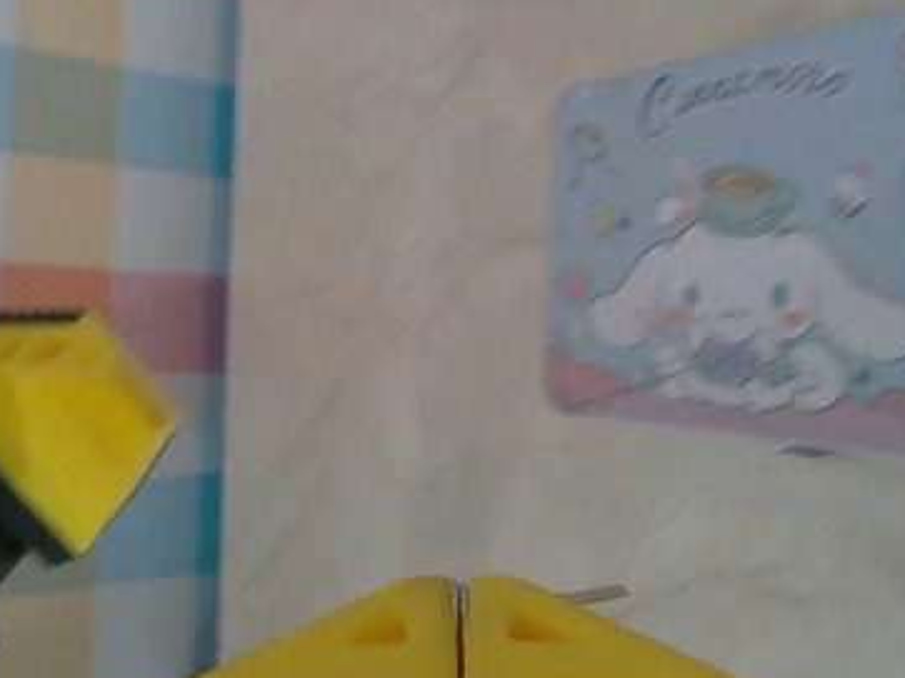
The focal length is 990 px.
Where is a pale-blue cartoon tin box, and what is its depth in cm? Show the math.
Position in the image: (833, 233)
Opposite edges: (823, 31), (823, 451)
Size in the image = 451 - 31 = 420 px
Real size ~ 12.8 cm
Distance from the camera = focal length * real size / size in the image = 990 * 12.8 / 420 = 30.2 cm
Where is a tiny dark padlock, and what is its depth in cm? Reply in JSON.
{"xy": [808, 441], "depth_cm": 29.8}
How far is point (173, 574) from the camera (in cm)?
84.1
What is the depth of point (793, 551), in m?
0.382
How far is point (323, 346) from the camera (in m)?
0.678
